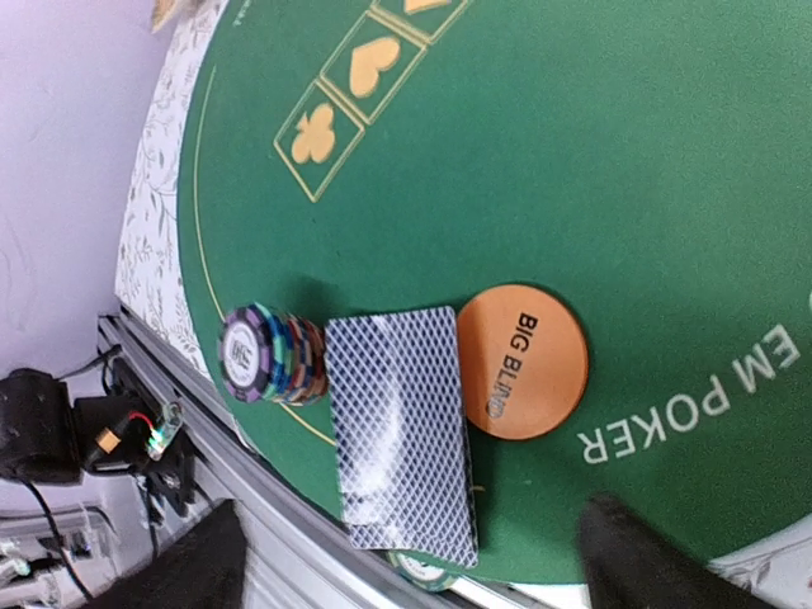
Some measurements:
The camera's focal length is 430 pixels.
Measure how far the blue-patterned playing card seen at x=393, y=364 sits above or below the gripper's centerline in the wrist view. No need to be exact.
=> Up by 2 mm
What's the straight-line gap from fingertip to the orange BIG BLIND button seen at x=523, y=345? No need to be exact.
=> 63 mm
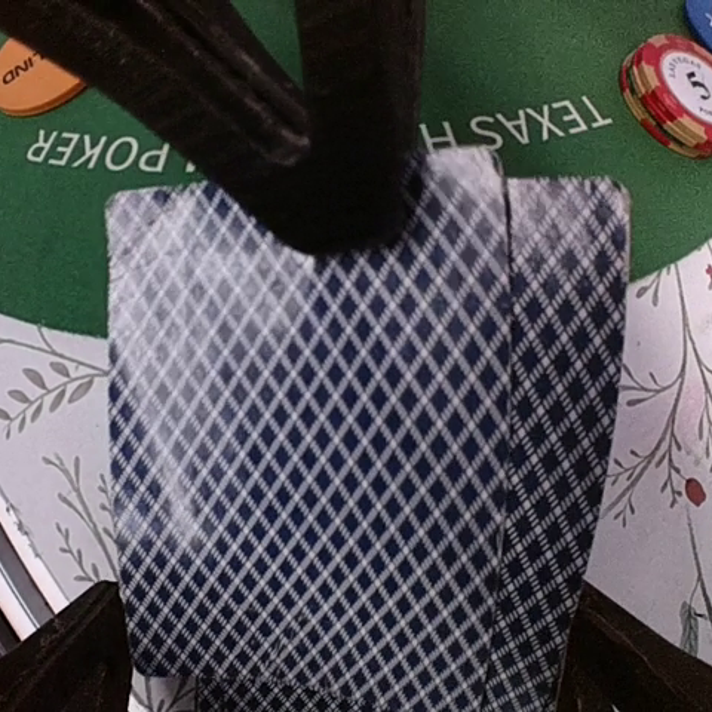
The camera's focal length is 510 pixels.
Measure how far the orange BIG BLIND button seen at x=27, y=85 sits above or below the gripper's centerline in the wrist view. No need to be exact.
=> Up by 110 mm
